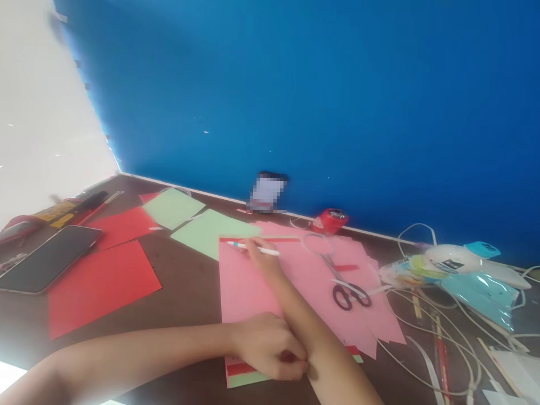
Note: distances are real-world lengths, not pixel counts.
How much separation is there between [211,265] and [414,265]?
400 mm

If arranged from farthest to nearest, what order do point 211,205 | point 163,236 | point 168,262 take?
point 211,205, point 163,236, point 168,262

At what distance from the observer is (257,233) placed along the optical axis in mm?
466

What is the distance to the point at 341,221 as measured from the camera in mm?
480

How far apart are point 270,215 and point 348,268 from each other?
0.25m

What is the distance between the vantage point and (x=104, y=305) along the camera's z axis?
0.793 ft

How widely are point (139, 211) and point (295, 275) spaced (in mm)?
420

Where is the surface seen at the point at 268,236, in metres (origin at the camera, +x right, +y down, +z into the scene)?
(-0.005, 0.115, 0.468)

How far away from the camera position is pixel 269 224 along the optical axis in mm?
508

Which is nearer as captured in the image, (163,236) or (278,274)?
(278,274)

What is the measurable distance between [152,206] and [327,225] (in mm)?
466

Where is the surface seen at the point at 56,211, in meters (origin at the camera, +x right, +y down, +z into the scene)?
(-0.485, 0.027, 0.332)

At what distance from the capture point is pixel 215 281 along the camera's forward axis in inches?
13.11

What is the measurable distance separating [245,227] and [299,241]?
0.15 metres

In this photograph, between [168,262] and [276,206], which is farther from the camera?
[276,206]

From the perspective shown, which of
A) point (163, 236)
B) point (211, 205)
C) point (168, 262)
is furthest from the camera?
point (211, 205)

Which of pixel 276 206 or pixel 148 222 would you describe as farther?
pixel 276 206

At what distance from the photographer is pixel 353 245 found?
0.53 m

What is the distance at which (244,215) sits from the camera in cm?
50.8

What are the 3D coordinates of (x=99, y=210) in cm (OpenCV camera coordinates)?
(-41.6, 2.6, 37.5)

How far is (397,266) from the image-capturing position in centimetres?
43.2

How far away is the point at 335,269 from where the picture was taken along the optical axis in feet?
1.44

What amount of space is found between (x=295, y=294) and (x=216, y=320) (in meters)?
0.14
